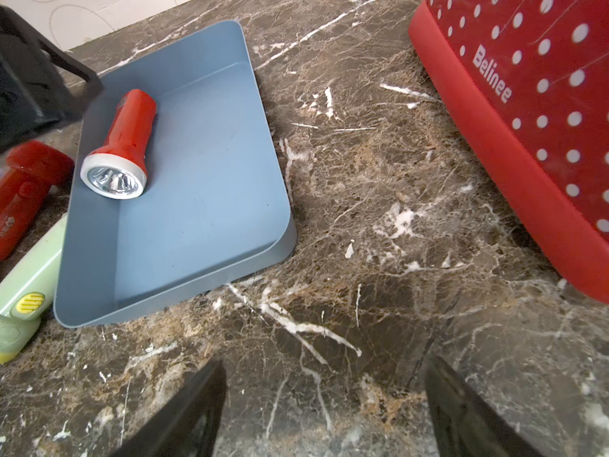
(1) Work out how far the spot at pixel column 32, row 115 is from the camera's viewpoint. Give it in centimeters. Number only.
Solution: 17.6
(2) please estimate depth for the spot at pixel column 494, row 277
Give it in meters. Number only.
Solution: 0.164
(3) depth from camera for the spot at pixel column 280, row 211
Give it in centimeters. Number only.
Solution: 22.8
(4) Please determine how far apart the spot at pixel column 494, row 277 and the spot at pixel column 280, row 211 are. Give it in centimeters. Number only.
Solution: 16.9
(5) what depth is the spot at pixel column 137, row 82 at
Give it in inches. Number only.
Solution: 12.6
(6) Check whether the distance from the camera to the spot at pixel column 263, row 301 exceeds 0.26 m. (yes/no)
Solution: No.
